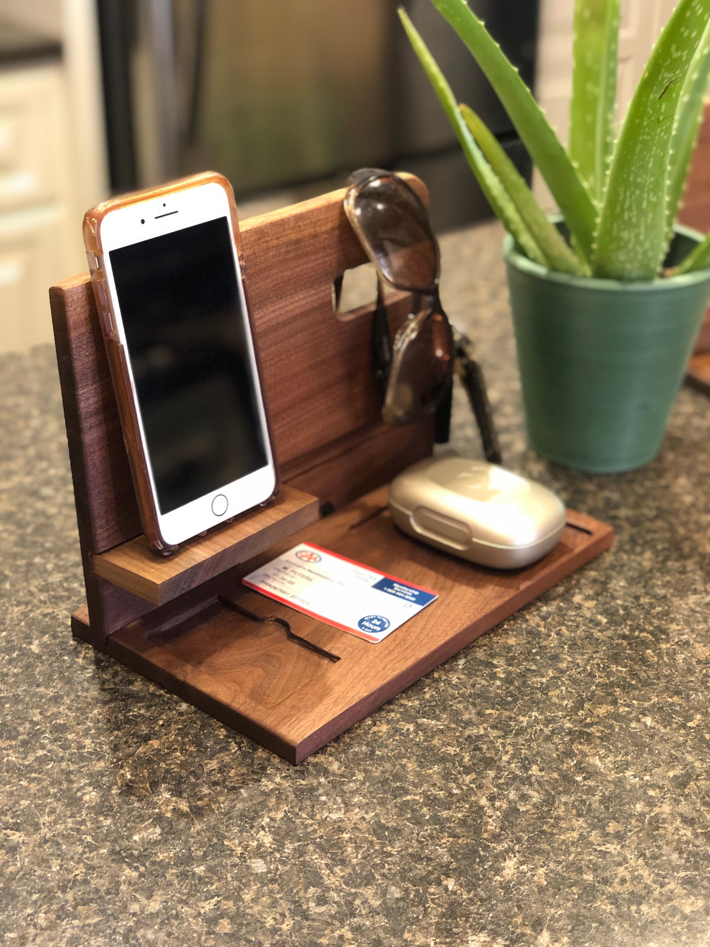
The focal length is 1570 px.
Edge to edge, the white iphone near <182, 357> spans 56mm.
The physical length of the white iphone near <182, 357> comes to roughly 135mm.
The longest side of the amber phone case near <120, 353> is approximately 139mm.
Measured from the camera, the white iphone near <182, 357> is 621mm away.
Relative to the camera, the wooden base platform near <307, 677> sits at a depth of 616mm.
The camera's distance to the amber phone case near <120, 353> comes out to 595mm.
